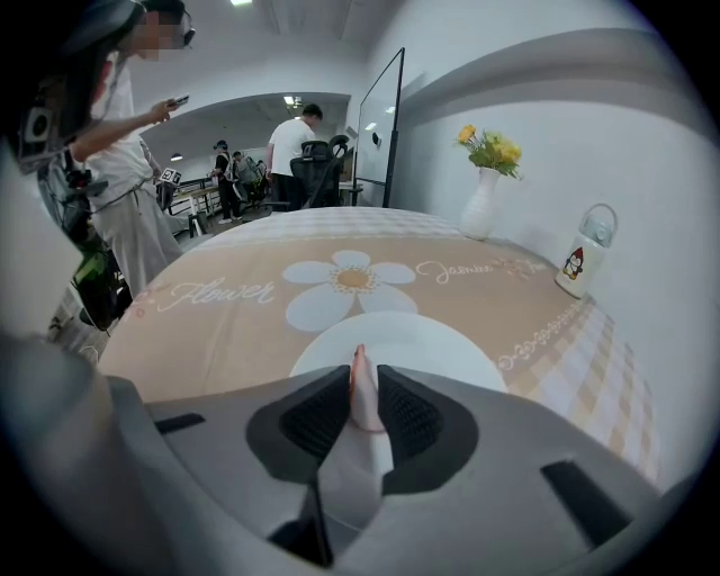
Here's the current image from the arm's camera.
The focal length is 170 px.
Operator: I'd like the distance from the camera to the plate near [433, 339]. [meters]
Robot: approx. 0.14 meters
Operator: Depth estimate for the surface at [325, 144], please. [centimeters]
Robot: approx. 112 centimeters
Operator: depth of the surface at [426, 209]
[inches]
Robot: approx. 43 inches
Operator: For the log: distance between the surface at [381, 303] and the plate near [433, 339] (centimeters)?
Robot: approx. 7 centimeters
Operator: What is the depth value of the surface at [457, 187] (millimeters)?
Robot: approx. 792 millimeters
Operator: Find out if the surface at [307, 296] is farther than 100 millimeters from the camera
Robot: yes
